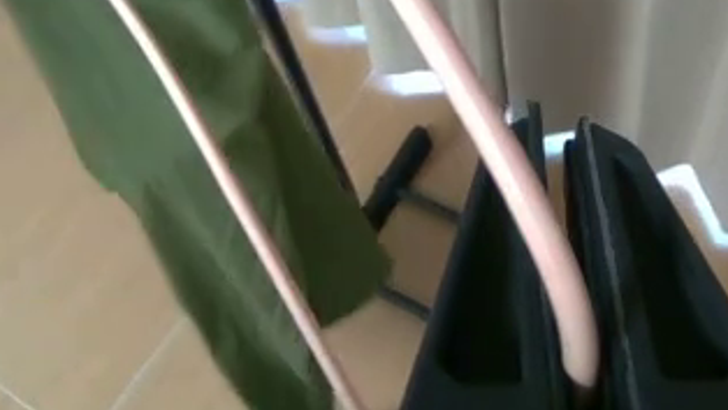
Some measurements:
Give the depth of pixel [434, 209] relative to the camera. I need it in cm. 117.1 centimetres
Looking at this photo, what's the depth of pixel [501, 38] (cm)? 99.3 centimetres
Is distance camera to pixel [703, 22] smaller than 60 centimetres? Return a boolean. false
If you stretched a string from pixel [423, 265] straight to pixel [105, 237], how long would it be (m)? 0.497 metres
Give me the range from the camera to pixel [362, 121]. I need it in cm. 125.8 centimetres
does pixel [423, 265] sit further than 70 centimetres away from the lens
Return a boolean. true
